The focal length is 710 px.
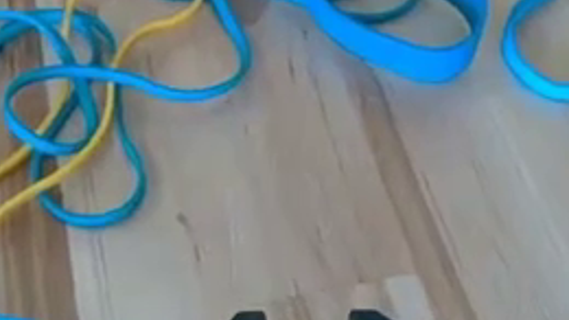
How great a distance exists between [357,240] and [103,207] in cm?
6.8

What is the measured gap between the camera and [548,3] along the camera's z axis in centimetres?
24.7

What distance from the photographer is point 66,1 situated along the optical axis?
0.23 m

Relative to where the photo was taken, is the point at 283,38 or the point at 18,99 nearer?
the point at 18,99

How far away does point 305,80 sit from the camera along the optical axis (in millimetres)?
218

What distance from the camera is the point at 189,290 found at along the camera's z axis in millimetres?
177

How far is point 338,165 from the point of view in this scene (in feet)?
0.66

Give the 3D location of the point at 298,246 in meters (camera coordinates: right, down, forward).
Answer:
(0.004, 0.023, 0.187)

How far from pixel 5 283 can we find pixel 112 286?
2.7 cm

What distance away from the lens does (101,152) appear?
196 millimetres

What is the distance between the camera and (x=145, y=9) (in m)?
0.23

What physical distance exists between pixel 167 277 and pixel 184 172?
0.03 meters

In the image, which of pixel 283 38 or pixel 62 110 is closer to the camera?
pixel 62 110

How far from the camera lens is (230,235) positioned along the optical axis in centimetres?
18.7

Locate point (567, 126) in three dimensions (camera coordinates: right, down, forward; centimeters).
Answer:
(8.5, -1.0, 21.9)

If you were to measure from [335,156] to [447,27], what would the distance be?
0.06 meters

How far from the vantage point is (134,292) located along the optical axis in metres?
0.17

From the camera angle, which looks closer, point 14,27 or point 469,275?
point 469,275

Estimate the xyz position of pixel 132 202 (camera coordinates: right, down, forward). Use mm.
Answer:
(-41, 11, 187)

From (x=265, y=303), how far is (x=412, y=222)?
0.155 ft

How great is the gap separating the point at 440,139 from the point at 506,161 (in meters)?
0.02
